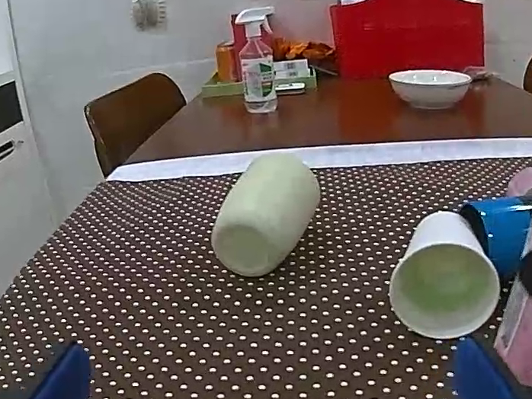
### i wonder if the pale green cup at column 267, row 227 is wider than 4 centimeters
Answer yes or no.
Yes.

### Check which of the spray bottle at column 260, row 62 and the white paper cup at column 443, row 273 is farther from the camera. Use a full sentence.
As for the spray bottle at column 260, row 62 and the white paper cup at column 443, row 273, the farther away is the spray bottle.

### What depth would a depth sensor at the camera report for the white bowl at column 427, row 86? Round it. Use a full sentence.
From the viewpoint of this photo, the white bowl at column 427, row 86 is 83 centimeters away.

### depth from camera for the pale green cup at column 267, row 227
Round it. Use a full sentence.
In this image, the depth of the pale green cup at column 267, row 227 is roughly 37 centimeters.

